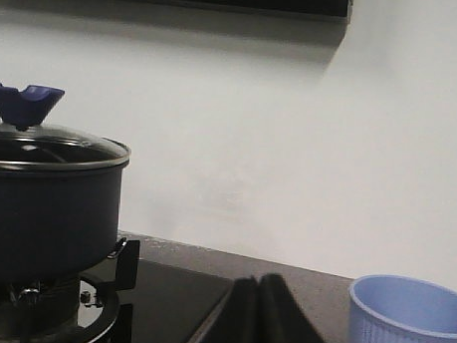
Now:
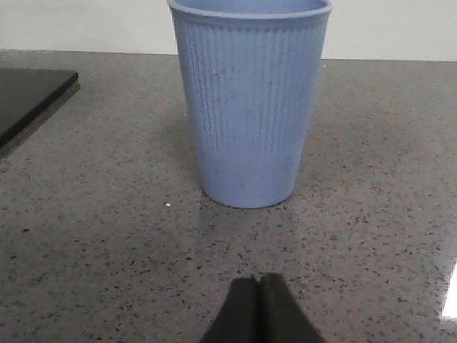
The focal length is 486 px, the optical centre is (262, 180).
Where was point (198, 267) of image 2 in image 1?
out of view
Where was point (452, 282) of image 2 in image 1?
out of view
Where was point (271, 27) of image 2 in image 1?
[440, 342]
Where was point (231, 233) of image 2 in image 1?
out of view
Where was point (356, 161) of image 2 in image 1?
out of view
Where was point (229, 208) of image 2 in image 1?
out of view
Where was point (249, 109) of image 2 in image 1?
out of view
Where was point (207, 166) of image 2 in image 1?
out of view
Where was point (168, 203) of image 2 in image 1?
out of view
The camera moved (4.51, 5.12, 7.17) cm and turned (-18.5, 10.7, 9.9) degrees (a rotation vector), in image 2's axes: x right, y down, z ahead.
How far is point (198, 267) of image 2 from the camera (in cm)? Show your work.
In image 1: out of view, so can't triangulate
Depth by eye: about 22.9 cm
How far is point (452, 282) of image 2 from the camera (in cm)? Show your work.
In image 1: out of view, so can't triangulate
Depth by eye: about 22.7 cm
